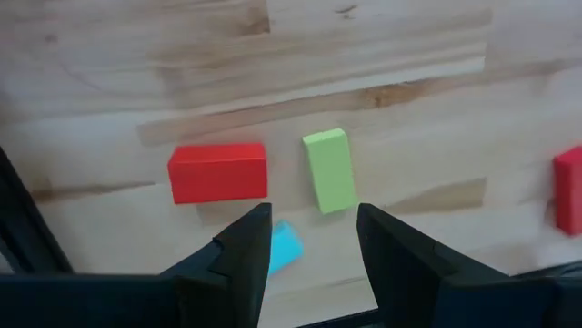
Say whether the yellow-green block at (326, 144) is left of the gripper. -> no
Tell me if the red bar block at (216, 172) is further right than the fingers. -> no
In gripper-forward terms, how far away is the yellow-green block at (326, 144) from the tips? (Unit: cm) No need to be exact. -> 11 centimetres
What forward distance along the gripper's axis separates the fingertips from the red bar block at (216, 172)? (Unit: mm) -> 76 millimetres
